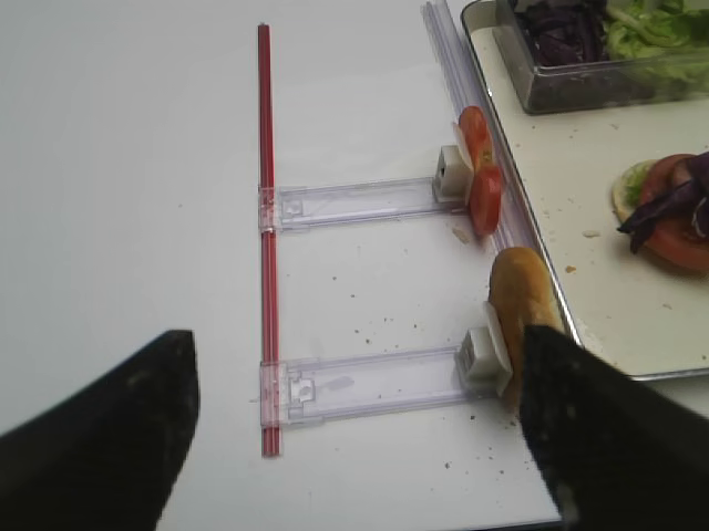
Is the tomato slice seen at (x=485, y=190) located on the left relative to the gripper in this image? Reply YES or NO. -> NO
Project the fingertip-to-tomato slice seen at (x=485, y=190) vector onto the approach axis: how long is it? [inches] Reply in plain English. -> In the pointing direction, the distance still to close between the jaws and the tomato slice seen at (x=485, y=190) is 9.2 in.
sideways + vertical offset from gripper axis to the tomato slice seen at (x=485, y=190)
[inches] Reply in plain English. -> The sideways and vertical offset from the gripper's axis to the tomato slice seen at (x=485, y=190) is 3.4 in right and 1.1 in down.
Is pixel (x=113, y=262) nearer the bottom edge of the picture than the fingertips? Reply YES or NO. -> NO.
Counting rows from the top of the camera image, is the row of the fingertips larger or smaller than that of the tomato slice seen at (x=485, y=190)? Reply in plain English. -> The row number is larger for the fingertips.
